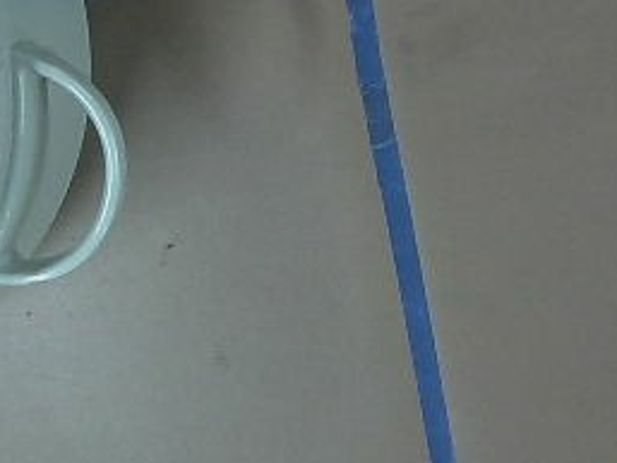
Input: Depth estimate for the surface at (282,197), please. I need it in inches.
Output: 17.5in
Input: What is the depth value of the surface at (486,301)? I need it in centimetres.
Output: 45.2cm
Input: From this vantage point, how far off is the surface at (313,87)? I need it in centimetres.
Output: 43.2cm
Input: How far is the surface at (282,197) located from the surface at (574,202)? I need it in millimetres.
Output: 114mm
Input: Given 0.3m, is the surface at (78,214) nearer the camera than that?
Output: no
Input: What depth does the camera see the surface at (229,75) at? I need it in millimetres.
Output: 432mm
